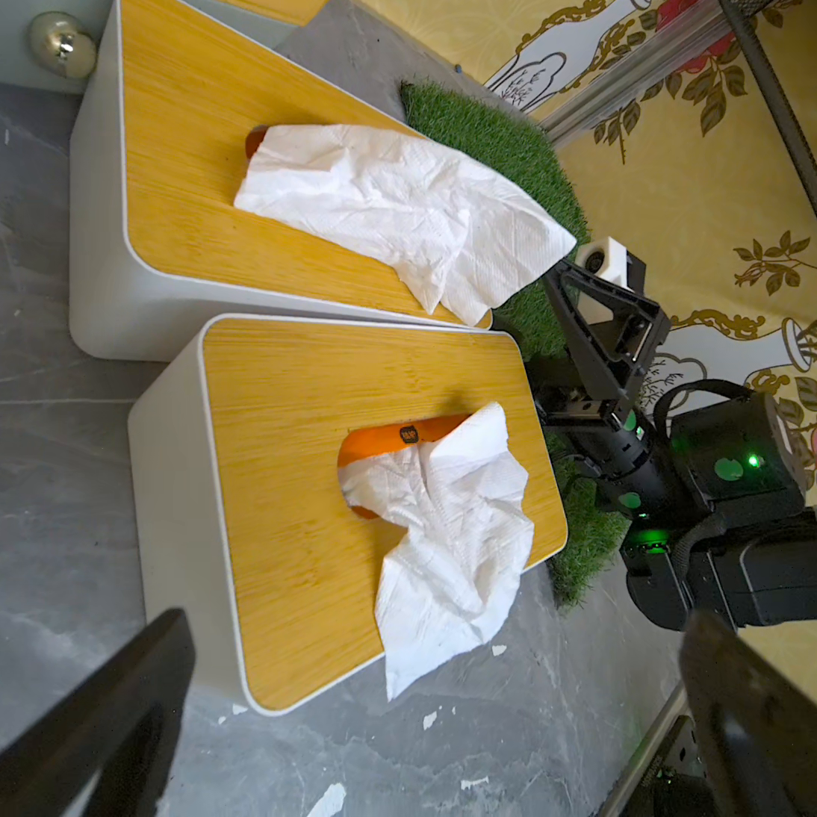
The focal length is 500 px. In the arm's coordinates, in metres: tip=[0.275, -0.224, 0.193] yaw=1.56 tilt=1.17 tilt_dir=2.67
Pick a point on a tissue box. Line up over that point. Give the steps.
Tissue box: pixel (258, 550)
Spot straight below the gripper: (107, 644)
Offset right in the image ~ 0.011 m
Offset up in the image ~ 0.025 m
Image right, in the arm's axes = (cos(yaw), sin(yaw)) = (cos(1.56), sin(1.56)) = (0.011, 1.000)
Image up, in the arm's axes = (-sin(yaw), cos(yaw)) = (-1.000, 0.011)
Move = offset right * image right + offset up * image up = 0.011 * (0.011, 1.000) + 0.025 * (-1.000, 0.011) = (-0.025, 0.011) m
Target = tip + move = (0.275, -0.224) + (-0.025, 0.011) = (0.250, -0.213) m
Distance to move = sqrt((-0.025)**2 + 0.011**2) = 0.027 m
Lined up before moving (within 0.02 m)? 0.027 >= 0.02, so no
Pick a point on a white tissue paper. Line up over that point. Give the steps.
White tissue paper: pixel (383, 193)
Spot straight below the gripper: (107, 644)
Offset right in the image ~ 0.023 m
Offset up in the image ~ 0.159 m
Image right, in the arm's axes = (cos(yaw), sin(yaw)) = (cos(1.56), sin(1.56)) = (0.011, 1.000)
Image up, in the arm's axes = (-sin(yaw), cos(yaw)) = (-1.000, 0.011)
Move = offset right * image right + offset up * image up = 0.023 * (0.011, 1.000) + 0.159 * (-1.000, 0.011) = (-0.159, 0.025) m
Target = tip + move = (0.275, -0.224) + (-0.159, 0.025) = (0.116, -0.199) m
Distance to move = sqrt((-0.159)**2 + 0.025**2) = 0.161 m
Lined up before moving (within 0.02 m)? 0.161 >= 0.02, so no
